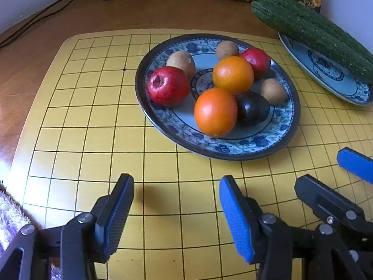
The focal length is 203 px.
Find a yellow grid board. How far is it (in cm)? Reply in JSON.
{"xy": [84, 132], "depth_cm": 14.9}
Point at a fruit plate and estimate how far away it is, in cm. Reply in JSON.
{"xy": [282, 129], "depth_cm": 14.9}
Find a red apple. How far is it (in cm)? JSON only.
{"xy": [167, 86], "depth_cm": 14.0}
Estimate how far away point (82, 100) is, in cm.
16.7
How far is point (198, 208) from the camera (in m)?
0.12
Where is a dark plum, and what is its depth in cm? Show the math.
Pixel: (253, 107)
Edges: (251, 91), (255, 126)
Span in pixels = sqrt((255 - 251)^2 + (126 - 91)^2) = 35 px
Real span: about 2.6 cm
Depth = focal length * real span / span in pixels = 203 * 2.6 / 35 = 15.1 cm
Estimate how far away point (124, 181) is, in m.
0.11
